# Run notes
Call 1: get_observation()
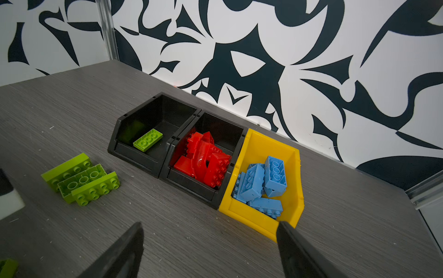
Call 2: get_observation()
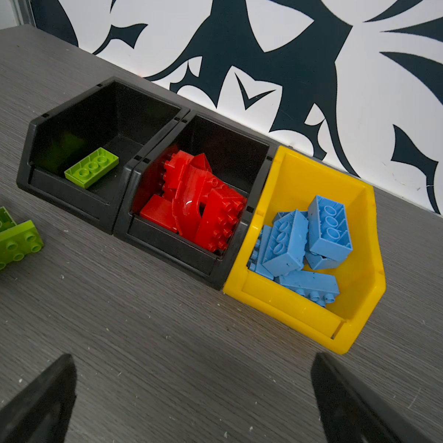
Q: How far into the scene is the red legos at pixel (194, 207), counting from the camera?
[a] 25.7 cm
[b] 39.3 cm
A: [a] 25.7 cm
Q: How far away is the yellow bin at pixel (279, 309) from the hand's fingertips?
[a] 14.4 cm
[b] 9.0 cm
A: [a] 14.4 cm
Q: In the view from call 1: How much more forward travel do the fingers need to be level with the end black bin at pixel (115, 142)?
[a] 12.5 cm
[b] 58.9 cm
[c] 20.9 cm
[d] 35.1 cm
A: [c] 20.9 cm
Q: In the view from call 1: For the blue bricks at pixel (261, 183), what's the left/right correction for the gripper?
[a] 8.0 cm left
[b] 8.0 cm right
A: [b] 8.0 cm right
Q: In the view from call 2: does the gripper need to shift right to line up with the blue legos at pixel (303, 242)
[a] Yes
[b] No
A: [a] Yes
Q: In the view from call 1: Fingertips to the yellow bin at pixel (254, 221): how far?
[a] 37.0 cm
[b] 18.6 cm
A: [b] 18.6 cm
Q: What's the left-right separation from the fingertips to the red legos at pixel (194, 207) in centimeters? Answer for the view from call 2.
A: 0.9 cm left
